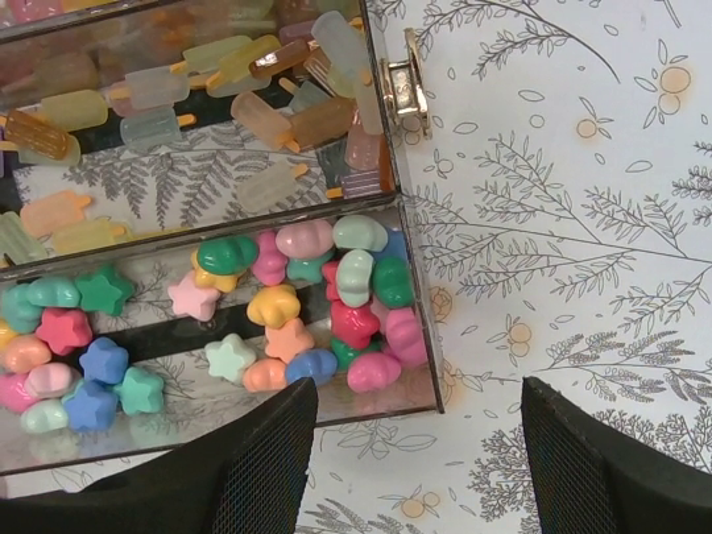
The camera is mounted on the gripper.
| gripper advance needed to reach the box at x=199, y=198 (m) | 0.120 |
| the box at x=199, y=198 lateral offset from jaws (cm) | 10.5 to the left |
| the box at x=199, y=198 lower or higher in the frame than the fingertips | higher |
